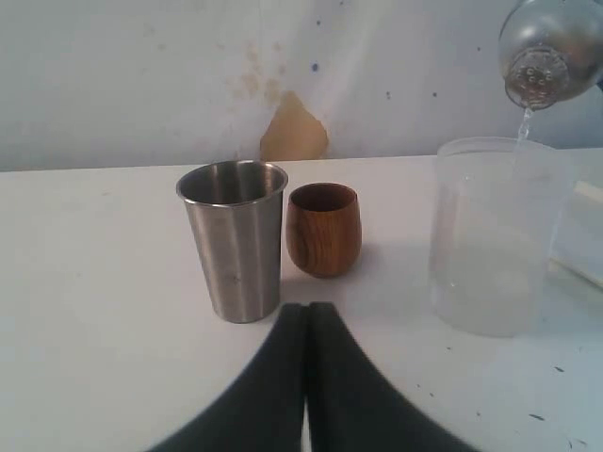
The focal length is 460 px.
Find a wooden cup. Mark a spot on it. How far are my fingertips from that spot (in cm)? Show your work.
Where the fingertips would meet: pixel (306, 328), depth: about 12.0 cm
Wooden cup: pixel (327, 237), depth: about 43.4 cm
Ahead = object depth - fingertip depth = 43.4 - 12.0 = 31.4 cm
Right of the fingertips: about 2.4 cm
Down from the fingertips: about -0.1 cm
Distance = sqrt(ahead^2 + right^2 + down^2) = sqrt(31.4^2 + 2.4^2 + (-0.1)^2) = 31.5 cm
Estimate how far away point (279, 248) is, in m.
0.396
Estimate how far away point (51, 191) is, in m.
0.664
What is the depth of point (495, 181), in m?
0.332
